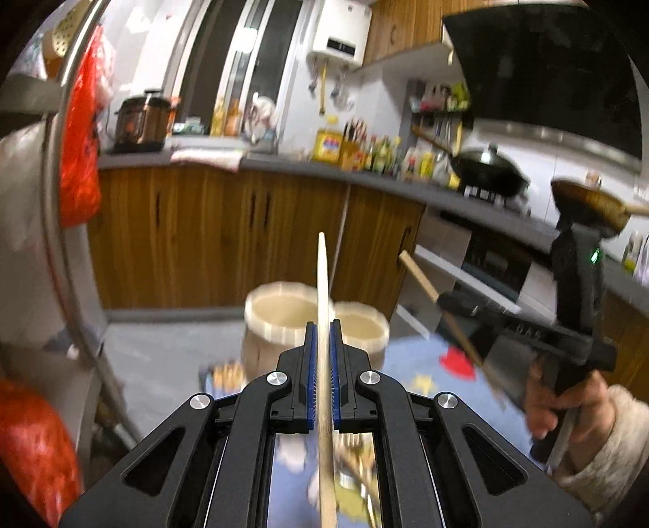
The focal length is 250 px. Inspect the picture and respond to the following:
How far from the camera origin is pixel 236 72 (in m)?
1.206

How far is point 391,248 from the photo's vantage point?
0.881 metres

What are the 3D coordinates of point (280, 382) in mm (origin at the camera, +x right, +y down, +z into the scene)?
(-15, 38, 76)

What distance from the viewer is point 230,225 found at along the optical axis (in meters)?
0.980

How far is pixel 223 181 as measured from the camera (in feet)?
2.921

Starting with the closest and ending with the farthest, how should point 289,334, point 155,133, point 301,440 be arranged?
point 289,334, point 301,440, point 155,133

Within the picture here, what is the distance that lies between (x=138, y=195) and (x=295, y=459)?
3.326 feet

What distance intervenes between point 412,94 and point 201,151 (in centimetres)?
132.8

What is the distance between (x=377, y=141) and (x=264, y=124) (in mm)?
664

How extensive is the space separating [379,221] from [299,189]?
37.0 cm

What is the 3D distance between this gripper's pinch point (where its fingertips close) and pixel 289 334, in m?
0.073

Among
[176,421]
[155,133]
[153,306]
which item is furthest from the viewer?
[153,306]

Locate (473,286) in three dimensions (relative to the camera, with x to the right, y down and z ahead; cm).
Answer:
(35.5, 4.4, 52.4)

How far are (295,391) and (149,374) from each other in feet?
3.391

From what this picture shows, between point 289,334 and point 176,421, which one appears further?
point 289,334

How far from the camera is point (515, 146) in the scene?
814 millimetres

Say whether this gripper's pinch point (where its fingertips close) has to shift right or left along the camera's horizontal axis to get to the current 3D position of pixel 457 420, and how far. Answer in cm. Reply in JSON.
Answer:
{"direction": "right", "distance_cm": 3.9}

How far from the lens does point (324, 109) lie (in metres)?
1.400

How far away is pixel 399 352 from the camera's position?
16.54 inches

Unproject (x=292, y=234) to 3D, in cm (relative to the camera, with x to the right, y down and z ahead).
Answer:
(-14.8, -15.2, 111.4)

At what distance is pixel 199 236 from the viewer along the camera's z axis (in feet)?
3.090

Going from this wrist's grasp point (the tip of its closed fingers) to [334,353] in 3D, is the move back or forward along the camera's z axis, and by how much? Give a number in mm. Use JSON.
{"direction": "back", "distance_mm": 35}

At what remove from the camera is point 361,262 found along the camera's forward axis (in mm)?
1057

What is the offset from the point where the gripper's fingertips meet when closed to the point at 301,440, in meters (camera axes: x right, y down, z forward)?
(-0.028, 0.164, 0.110)

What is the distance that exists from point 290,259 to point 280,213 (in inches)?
9.00

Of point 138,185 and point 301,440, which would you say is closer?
point 301,440

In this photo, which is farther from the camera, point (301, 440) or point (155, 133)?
point (155, 133)
